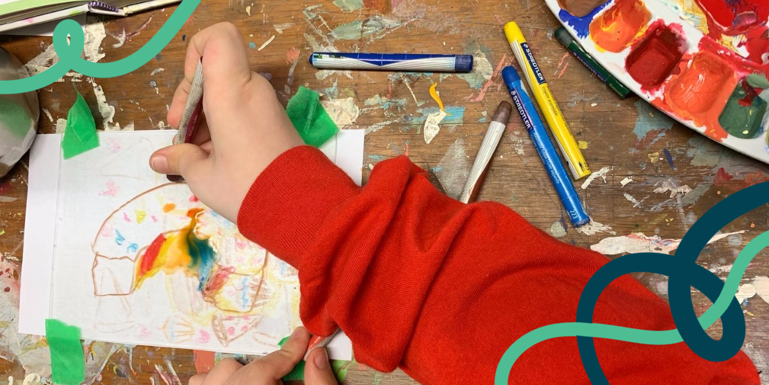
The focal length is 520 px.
- Find the depth of the yellow marker at (546, 101). Reply in plain English.
- It's roughly 30.6 centimeters from the lens.
- In three-dimensional space, how far apart are the point at (589, 76) and the yellow marker at (546, 101)? Reply in plain English.
- They're about 3.2 centimeters apart.
- Distance of the blue marker at (391, 61) from the lens? Reply in plain English.
- The depth is 32.2 centimeters.
- How far into the scene is the white paper at (123, 243), counting from the camera? Reply in plain English.
- Approximately 34.6 centimeters.
- Check whether the distance from the camera to the red knit cuff at (293, 201) exceeds 45 centimeters. Write 1 for yes and 0 for no.
- 0
